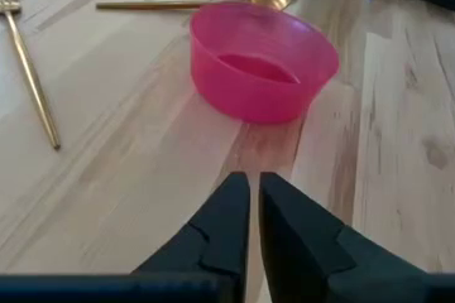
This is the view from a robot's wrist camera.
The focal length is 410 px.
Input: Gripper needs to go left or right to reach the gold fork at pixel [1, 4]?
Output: Left.
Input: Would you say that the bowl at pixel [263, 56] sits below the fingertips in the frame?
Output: No.
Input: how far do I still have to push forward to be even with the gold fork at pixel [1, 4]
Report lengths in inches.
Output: About 10.3 inches.
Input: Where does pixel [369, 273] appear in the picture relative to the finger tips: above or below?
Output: Below.
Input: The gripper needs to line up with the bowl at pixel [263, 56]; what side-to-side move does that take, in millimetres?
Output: 26 millimetres right.
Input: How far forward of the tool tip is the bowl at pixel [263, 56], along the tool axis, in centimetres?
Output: About 28.1 centimetres.
